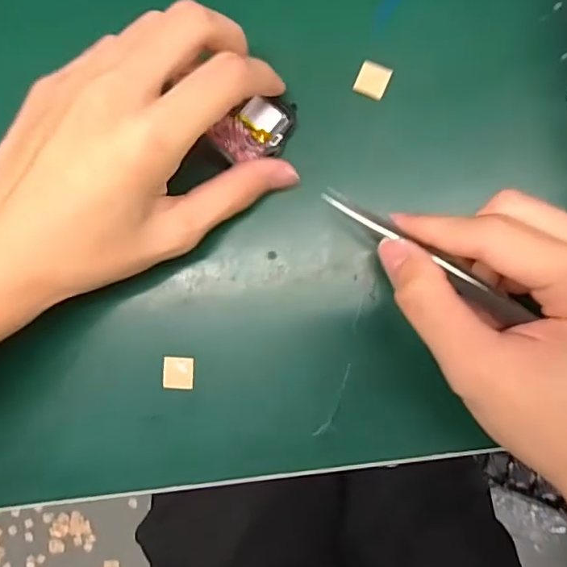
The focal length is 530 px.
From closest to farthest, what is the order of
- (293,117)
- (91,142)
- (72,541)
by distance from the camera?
(91,142) → (293,117) → (72,541)

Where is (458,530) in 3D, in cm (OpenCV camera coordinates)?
(13.0, 18.4, 39.8)

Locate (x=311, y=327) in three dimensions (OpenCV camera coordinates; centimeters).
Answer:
(1.4, 2.2, 27.1)

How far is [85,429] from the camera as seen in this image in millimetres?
287

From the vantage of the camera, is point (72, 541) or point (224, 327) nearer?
point (224, 327)

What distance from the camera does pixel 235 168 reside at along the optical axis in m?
0.254

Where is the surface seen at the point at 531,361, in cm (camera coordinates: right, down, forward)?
(9.1, 2.9, 19.5)

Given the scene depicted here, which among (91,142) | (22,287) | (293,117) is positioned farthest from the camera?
(293,117)

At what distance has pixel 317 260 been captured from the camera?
270mm

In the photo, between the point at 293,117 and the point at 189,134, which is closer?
the point at 189,134

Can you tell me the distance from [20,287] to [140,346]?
2.64 inches

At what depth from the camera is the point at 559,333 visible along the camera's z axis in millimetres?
192

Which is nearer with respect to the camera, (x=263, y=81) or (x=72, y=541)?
(x=263, y=81)

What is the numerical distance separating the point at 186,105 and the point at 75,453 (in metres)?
0.195

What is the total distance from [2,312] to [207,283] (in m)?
0.093

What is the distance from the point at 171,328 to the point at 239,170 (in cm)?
8.7

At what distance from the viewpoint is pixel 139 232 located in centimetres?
23.3

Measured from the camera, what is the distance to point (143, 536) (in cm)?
42.2

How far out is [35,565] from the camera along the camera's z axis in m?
1.025

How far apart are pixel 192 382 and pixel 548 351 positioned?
0.167 meters

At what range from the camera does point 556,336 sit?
0.192 meters

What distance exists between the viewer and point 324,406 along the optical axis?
0.270m
